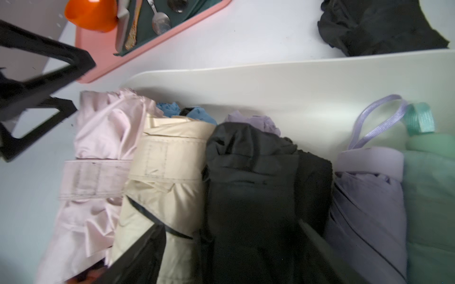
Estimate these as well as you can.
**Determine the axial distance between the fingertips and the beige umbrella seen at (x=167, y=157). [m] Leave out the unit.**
0.036

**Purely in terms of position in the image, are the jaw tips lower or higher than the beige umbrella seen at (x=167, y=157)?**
lower

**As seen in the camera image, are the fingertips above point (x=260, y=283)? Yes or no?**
yes

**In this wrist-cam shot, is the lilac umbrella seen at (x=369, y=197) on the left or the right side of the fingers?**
right

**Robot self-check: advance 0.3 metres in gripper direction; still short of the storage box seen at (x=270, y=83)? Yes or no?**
no

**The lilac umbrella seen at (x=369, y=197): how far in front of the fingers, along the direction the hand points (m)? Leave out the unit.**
0.028

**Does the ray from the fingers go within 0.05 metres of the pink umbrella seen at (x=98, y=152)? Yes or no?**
no

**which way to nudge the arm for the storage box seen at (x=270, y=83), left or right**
right

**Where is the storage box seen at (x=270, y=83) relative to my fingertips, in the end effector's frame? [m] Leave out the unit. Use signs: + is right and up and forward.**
0.047, 0.061, 0.127

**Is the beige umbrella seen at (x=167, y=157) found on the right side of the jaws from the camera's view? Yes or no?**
no

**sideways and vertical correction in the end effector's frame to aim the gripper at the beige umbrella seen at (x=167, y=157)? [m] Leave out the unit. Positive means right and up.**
-0.045, 0.026

